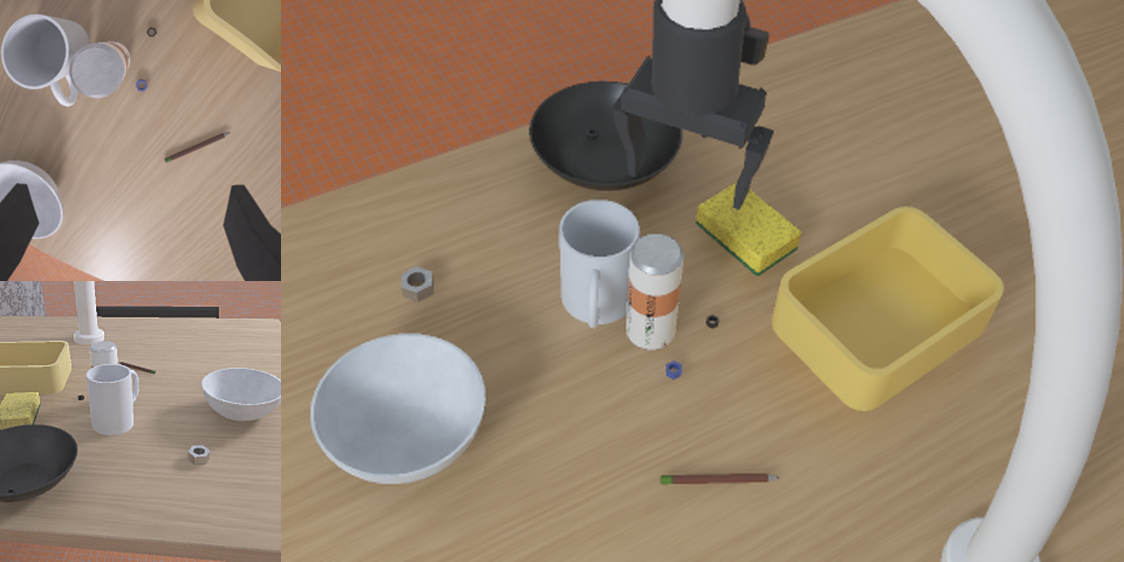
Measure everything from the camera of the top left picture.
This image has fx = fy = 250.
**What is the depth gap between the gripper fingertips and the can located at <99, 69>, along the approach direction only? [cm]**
approximately 14.6cm

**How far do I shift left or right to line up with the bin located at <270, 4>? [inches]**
right: 7.6in

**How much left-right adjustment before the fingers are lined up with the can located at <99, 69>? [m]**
left: 0.037m

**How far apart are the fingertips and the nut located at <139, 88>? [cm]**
approximately 27.3cm

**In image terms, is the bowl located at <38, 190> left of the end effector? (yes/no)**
yes

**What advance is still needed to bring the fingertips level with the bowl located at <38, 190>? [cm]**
approximately 26.8cm

